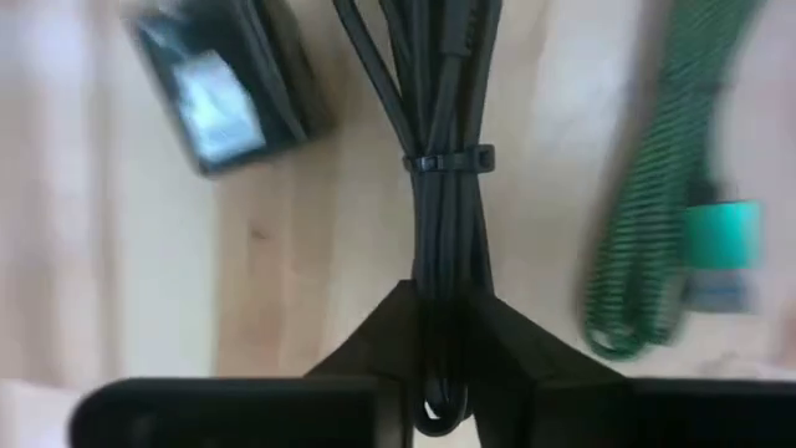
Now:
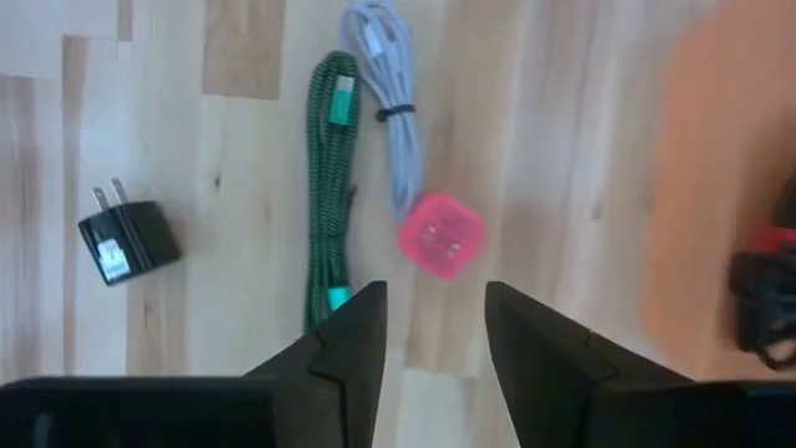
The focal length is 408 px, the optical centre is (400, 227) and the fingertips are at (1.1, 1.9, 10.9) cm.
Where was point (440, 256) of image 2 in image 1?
out of view
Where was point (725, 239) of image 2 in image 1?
out of view
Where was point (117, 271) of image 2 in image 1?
[227, 142]
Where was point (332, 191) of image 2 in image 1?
out of view
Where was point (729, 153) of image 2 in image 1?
out of view
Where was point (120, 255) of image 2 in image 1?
[238, 106]
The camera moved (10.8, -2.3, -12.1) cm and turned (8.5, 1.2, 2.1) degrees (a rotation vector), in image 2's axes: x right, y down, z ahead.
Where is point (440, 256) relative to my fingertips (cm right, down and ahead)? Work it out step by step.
Match in image 1: out of view, so can't triangulate
Depth by eye ~ 19.1 cm
Right of the camera = (x - centre x) * depth / focal length = (440 - 400) * 19.1 / 408 = 1.9 cm
Down from the camera = (y - centre y) * depth / focal length = (256 - 227) * 19.1 / 408 = 1.4 cm
From the fingertips = (right, down, depth) - fingertips = (1.9, 1.4, 19.1) - (1.1, 1.9, 10.9) = (0.8, -0.5, 8.2) cm
Would closing now pinch that exact spot? no
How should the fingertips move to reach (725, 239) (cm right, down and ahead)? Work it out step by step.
Match in image 1: out of view, so can't triangulate
Depth by eye ~ 21.4 cm
Right of the camera ~ 17.3 cm
Down from the camera ~ 0.6 cm
From the fingertips = (right, down, depth) - fingertips = (17.3, 0.6, 21.4) - (1.1, 1.9, 10.9) = (16.2, -1.3, 10.5) cm
Would closing now pinch that exact spot? no
